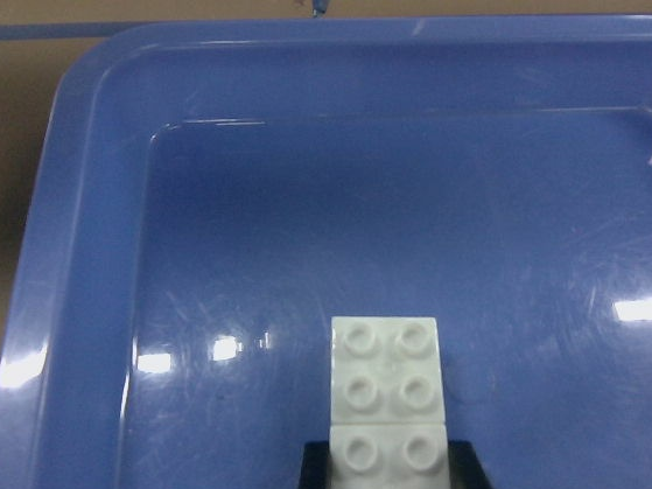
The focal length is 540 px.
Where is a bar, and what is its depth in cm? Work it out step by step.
Position in the image: (386, 385)
Edge pixels: (329, 435), (447, 435)
Size in pixels = 447 - 329 = 118 px
Actual size ≈ 3.2 cm
Distance from the camera = focal length * actual size / size in pixels = 540 * 3.2 / 118 = 14.6 cm
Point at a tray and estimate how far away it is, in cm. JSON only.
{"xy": [54, 233], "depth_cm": 15.8}
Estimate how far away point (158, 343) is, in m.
0.178
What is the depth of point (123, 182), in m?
0.194
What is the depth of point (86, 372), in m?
0.155
